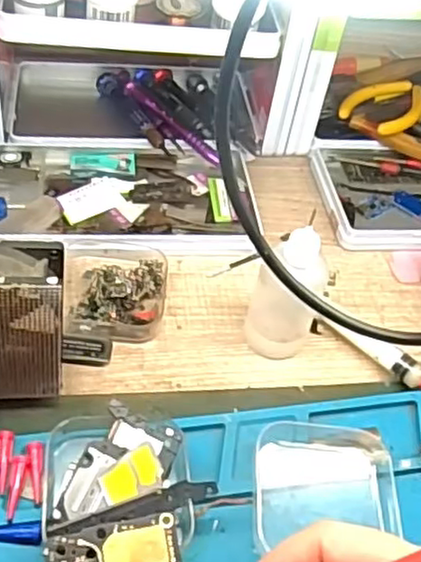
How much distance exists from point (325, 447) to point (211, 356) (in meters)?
0.077

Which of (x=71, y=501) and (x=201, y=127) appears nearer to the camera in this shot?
(x=71, y=501)

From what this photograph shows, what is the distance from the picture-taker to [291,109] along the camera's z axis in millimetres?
458

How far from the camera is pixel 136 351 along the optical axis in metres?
0.362

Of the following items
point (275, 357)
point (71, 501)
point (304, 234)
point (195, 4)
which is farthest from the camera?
point (195, 4)

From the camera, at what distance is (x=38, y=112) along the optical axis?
1.607ft

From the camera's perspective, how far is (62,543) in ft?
0.875

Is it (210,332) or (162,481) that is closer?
(162,481)

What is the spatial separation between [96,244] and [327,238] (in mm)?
156

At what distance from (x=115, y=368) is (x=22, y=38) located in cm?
21.1

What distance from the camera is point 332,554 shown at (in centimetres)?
23.3

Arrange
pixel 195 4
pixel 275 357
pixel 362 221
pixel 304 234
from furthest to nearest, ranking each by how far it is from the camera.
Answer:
1. pixel 362 221
2. pixel 195 4
3. pixel 275 357
4. pixel 304 234

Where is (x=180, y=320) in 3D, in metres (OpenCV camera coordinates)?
(-0.018, 0.023, 0.381)

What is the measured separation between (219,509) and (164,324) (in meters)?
0.109

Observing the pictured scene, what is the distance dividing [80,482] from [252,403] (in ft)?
0.335

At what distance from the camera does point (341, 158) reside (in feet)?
1.631

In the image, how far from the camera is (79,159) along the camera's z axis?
0.455 metres

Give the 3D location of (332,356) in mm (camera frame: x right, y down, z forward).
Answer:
(69, 42, 380)

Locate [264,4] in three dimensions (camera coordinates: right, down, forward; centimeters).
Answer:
(3.5, -17.8, 41.3)

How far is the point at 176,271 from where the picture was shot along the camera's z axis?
0.407 meters

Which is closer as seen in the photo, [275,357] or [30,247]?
[30,247]

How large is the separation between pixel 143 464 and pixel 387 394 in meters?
0.139

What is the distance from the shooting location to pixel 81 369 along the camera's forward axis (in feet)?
1.141
